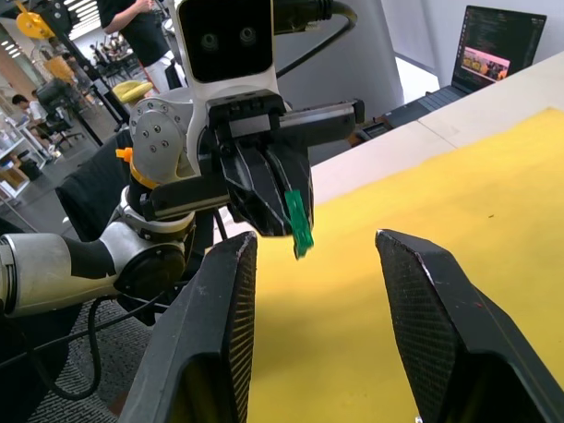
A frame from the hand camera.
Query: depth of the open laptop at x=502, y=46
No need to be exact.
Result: About 94 cm
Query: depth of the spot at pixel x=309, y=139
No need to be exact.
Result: About 18 cm
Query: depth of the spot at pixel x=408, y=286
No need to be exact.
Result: About 8 cm
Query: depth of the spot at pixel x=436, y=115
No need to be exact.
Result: About 59 cm
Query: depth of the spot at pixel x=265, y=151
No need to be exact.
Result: About 17 cm
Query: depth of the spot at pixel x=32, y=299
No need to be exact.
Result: About 28 cm
